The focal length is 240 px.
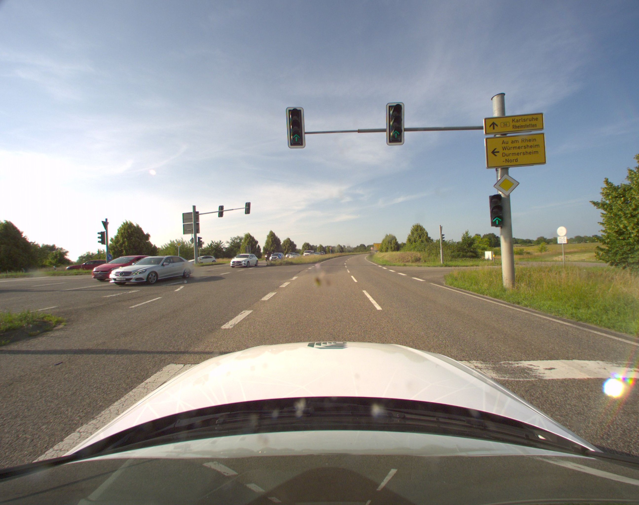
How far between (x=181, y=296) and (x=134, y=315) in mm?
2734

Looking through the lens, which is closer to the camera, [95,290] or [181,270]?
[95,290]

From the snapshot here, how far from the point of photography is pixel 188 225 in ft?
97.6

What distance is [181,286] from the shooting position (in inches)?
438

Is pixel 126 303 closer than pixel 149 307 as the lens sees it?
No

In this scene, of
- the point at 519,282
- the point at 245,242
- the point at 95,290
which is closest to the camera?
the point at 519,282

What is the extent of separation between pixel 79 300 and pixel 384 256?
37625mm

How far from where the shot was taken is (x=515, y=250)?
5400 cm

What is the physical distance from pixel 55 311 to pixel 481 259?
33.5 m

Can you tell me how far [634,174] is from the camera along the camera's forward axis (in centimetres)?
1089

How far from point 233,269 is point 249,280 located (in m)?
9.97

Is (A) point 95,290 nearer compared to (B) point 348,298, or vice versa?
(B) point 348,298

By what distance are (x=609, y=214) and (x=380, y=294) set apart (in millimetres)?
12490

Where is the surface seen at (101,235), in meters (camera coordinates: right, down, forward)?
(-19.47, -1.31, 20.91)

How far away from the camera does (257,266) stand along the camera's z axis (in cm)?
2629

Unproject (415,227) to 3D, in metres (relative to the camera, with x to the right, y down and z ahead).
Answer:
(17.17, -4.44, 45.01)

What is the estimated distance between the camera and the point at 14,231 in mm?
34593

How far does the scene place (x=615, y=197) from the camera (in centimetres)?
1171

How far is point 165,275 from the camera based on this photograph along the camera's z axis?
13251mm

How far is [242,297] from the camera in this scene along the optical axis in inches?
327

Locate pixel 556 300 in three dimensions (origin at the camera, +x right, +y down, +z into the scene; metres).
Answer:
(6.25, 1.32, 6.42)

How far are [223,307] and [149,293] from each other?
4867 mm

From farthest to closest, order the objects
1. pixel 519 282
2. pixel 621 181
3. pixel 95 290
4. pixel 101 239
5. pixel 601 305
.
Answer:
pixel 101 239 → pixel 621 181 → pixel 95 290 → pixel 519 282 → pixel 601 305
